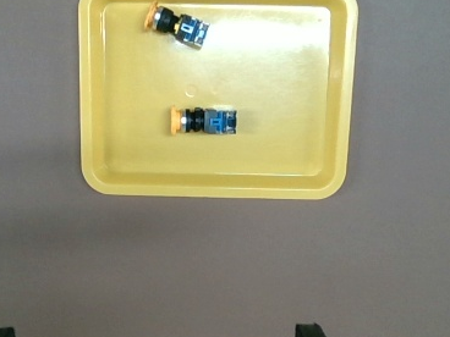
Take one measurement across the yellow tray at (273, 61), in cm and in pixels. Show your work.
Physical span ≈ 33.2 cm
Edge pixels: (81, 85), (351, 91)
Apparent span = √((351 − 81)² + (91 − 85)²) = 270 px
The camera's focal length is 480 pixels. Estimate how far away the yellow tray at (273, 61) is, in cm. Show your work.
Distance from the camera = focal length × physical span / apparent span = 480 × 33.2 / 270 = 59.0 cm
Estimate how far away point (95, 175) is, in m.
0.602
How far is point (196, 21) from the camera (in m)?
0.559
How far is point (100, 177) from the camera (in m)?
0.604
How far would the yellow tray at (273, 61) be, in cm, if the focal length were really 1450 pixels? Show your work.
Distance from the camera = focal length × physical span / apparent span = 1450 × 33.2 / 270 = 178.3 cm
